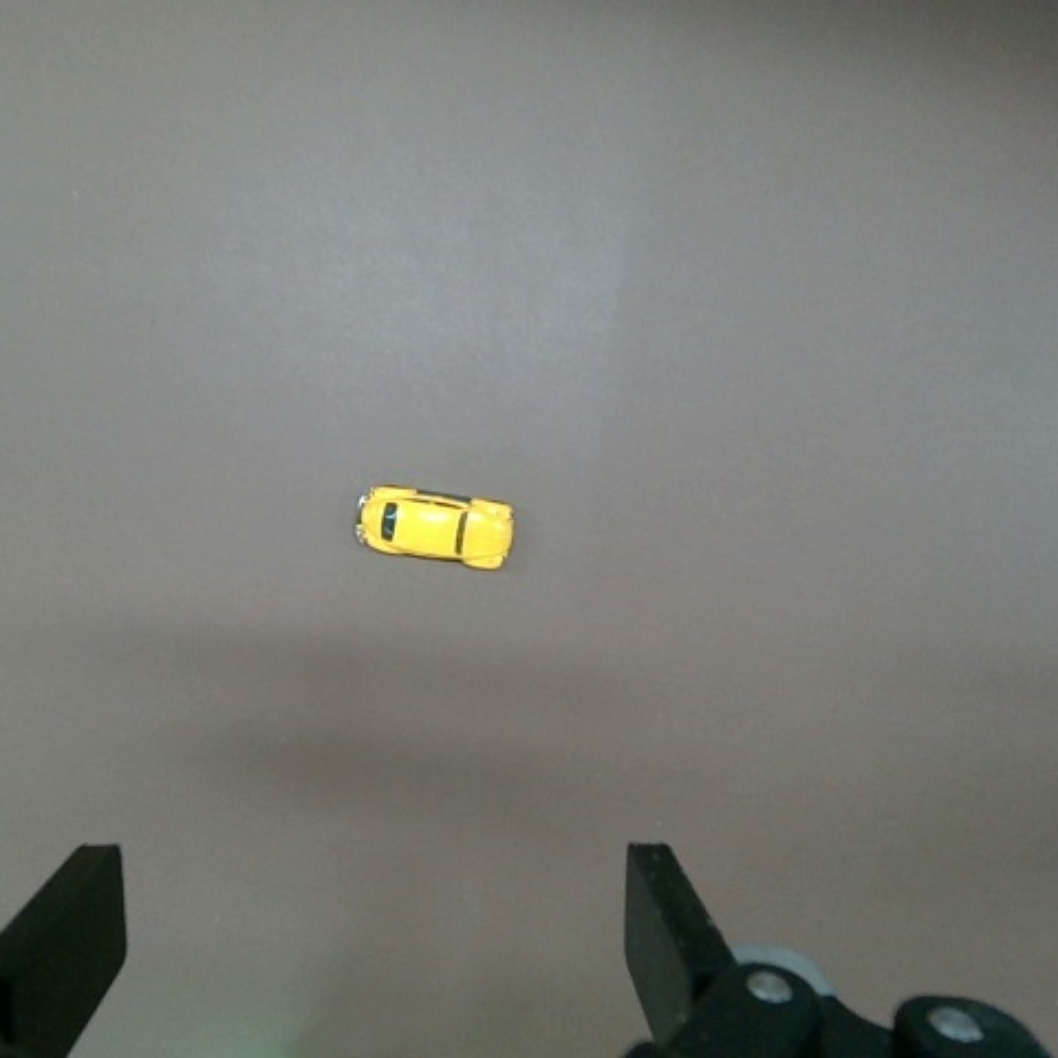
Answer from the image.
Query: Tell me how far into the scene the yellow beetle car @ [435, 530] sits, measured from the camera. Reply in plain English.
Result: The yellow beetle car @ [435, 530] appears at a camera distance of 58.1 centimetres.
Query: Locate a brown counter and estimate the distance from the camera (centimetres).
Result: [776, 309], 59.6 centimetres
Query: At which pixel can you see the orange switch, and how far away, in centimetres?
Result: This photo doesn't show any orange switch.
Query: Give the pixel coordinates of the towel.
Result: I can't tell, because I don't see any towel.
